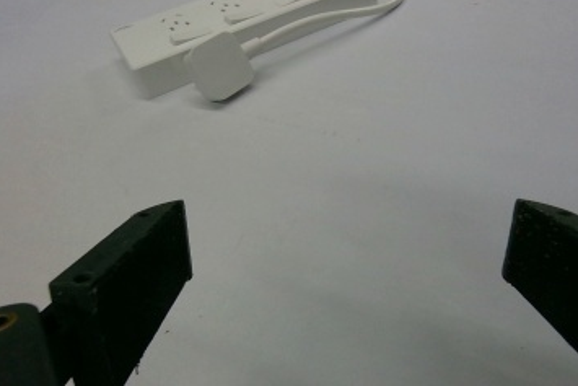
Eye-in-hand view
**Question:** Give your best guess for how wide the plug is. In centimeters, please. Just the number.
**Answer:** 3.9

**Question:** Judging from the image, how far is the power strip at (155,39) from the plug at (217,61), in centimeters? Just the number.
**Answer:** 7.7

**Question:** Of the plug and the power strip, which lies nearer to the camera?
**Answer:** plug

